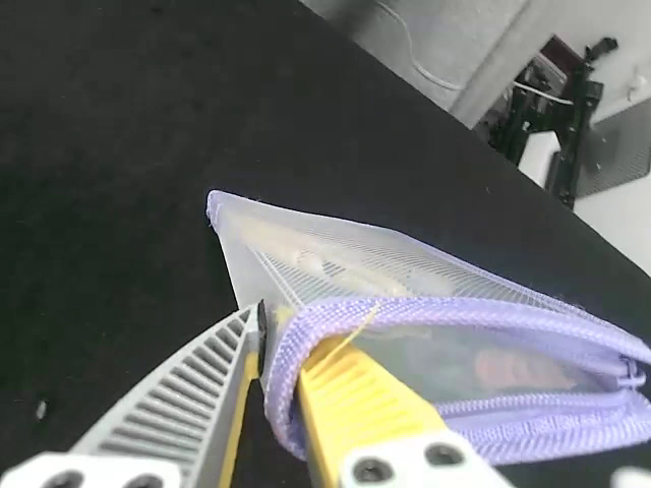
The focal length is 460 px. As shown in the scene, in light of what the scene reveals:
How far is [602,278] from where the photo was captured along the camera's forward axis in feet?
1.31

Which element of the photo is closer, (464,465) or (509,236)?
(464,465)

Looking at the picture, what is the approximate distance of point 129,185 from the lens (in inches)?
11.02

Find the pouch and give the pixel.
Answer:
(406, 295)

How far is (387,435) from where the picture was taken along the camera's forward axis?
0.08 m

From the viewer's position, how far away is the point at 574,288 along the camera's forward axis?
38.5 cm

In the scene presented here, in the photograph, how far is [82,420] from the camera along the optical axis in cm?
24.3

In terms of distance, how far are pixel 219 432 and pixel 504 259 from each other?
326mm

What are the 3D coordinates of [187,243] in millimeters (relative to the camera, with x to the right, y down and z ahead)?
(-78, 3, 283)

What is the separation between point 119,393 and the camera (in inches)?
9.89

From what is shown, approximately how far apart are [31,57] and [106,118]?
0.06m

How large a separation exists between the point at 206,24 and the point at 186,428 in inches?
12.12

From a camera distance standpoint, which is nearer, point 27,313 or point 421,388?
point 421,388

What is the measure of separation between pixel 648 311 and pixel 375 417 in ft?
1.41

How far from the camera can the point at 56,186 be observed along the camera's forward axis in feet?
0.87

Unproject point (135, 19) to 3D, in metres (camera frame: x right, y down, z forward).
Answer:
(-0.118, -0.144, 0.308)

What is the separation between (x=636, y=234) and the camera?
91.7 centimetres
